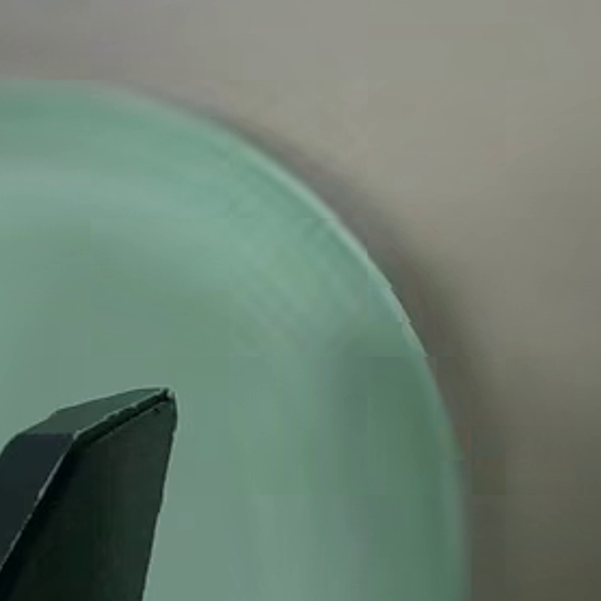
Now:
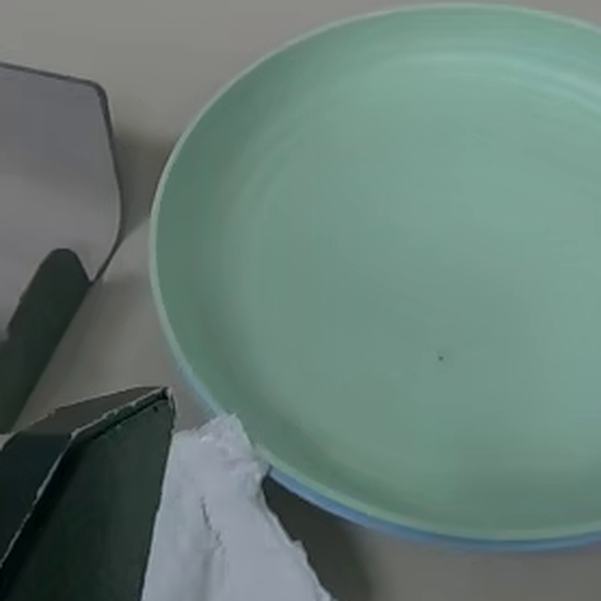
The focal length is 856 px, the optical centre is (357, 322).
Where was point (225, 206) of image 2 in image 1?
out of view
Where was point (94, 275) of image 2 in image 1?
out of view
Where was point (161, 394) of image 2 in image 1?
on the gripper
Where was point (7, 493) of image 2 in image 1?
on the gripper
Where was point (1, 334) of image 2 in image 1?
out of view
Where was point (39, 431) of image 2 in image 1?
on the gripper
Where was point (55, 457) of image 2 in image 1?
on the gripper
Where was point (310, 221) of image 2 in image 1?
out of view
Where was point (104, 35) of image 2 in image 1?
out of view
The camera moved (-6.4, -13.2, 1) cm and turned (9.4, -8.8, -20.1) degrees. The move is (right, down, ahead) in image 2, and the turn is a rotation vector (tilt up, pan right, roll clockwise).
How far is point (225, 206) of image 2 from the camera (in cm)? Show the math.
Match in image 1: out of view, so can't triangulate
Depth: about 26.3 cm
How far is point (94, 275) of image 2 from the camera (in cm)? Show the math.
Match in image 1: out of view, so can't triangulate
Depth: about 26.4 cm
